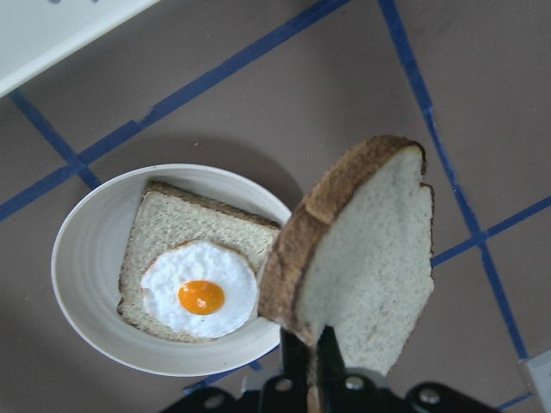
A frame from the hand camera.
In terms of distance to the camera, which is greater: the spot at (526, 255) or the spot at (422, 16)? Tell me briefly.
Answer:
The spot at (526, 255).
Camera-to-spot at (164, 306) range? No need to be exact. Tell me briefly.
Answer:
32 centimeters.
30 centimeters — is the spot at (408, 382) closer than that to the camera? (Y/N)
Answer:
N
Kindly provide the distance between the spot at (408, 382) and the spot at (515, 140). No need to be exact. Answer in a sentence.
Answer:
I'd say 27 centimeters.
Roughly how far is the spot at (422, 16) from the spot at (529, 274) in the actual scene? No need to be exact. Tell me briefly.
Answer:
roughly 27 centimeters
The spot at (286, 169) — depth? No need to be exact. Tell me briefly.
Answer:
31 centimeters from the camera.
